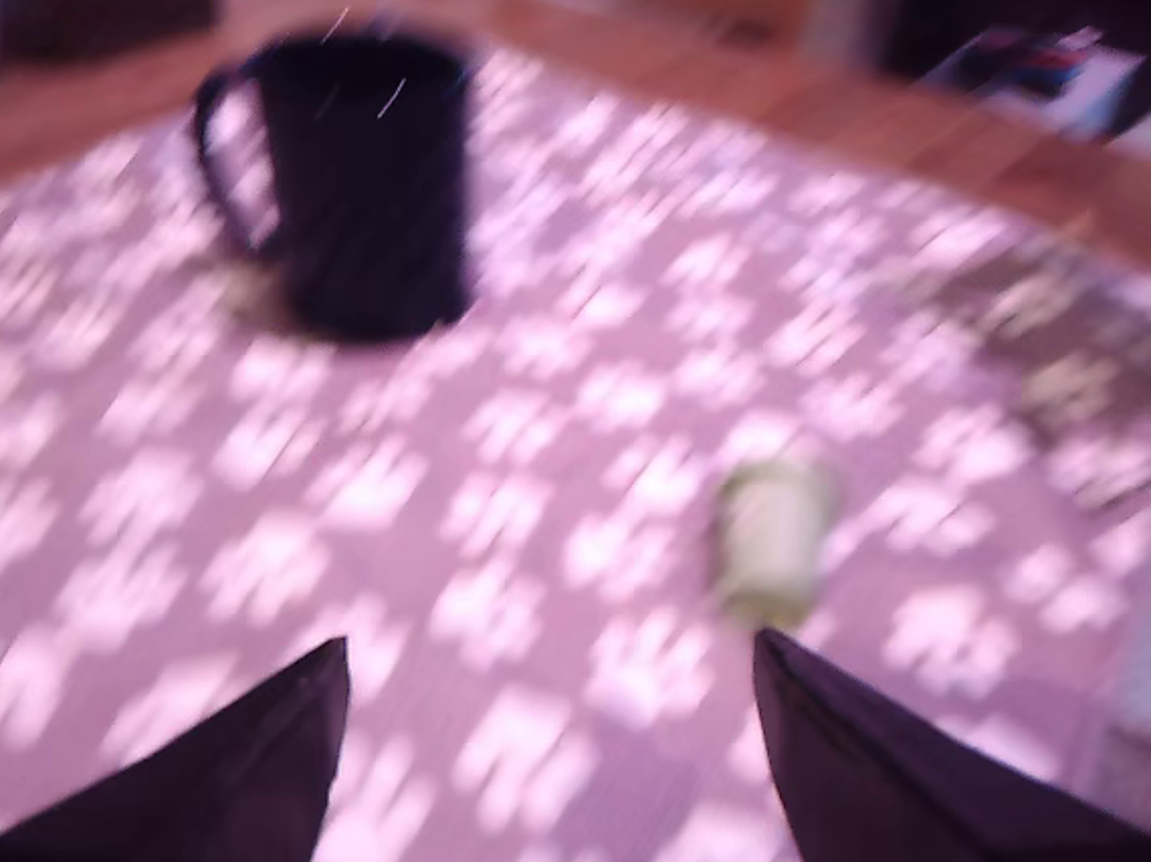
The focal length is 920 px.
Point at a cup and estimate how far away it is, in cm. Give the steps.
Position in the image: (346, 235)
Edges: (329, 33), (332, 336)
Size in the image = √((332 - 329)² + (336 - 33)²) = 303 px
True size ≈ 11.6 cm
Distance from the camera = focal length · true size / size in the image = 920 · 11.6 / 303 = 35.2 cm
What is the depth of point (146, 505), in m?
0.304
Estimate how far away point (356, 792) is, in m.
0.228
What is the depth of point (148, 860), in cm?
8.0
